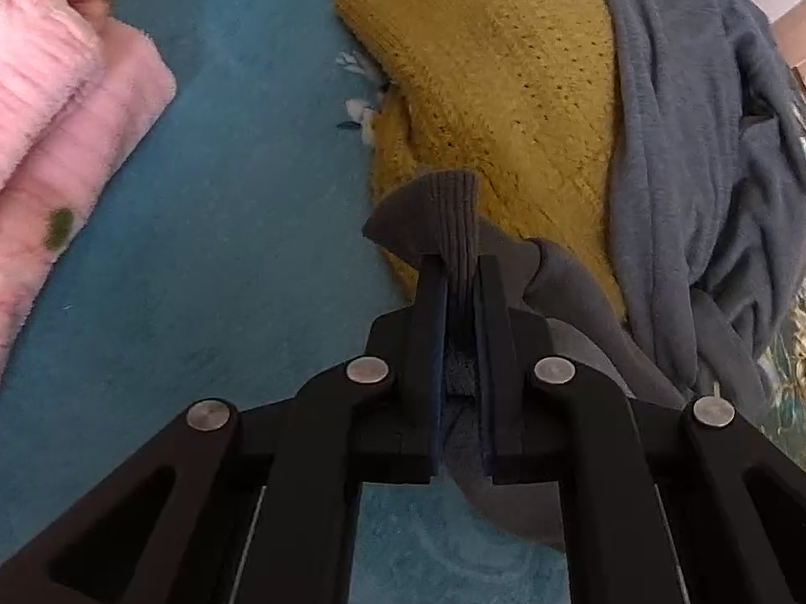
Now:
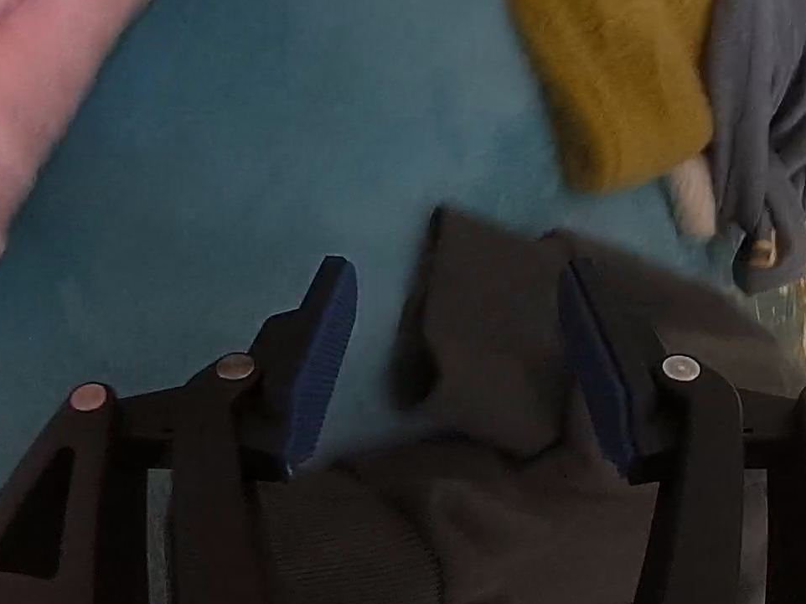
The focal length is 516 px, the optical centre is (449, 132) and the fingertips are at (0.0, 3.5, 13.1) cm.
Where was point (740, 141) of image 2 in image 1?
[658, 313]
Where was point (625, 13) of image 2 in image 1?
[505, 216]
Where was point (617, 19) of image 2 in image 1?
[496, 225]
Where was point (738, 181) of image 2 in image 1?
[666, 347]
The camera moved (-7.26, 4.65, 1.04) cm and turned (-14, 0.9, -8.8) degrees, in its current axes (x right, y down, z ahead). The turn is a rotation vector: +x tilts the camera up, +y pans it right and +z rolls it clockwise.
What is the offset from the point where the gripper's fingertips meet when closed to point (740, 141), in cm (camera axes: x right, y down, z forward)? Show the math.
In image 1: (658, 313)
Lens distortion: too large to triangulate
Estimated depth ~ 28.0 cm
Right of the camera ~ 17.8 cm
Down from the camera ~ 0.6 cm
From the fingertips = (right, down, depth) - fingertips = (17.8, 0.6, 28.0) - (0.0, 3.5, 13.1) = (17.8, -2.9, 14.9) cm
Between the fingers? no
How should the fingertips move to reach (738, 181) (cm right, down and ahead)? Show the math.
In image 1: (666, 347)
Lens distortion: too large to triangulate
Estimated depth ~ 28.6 cm
Right of the camera ~ 18.1 cm
Down from the camera ~ 3.1 cm
From the fingertips = (right, down, depth) - fingertips = (18.1, 3.1, 28.6) - (0.0, 3.5, 13.1) = (18.1, -0.4, 15.5) cm
Between the fingers? no
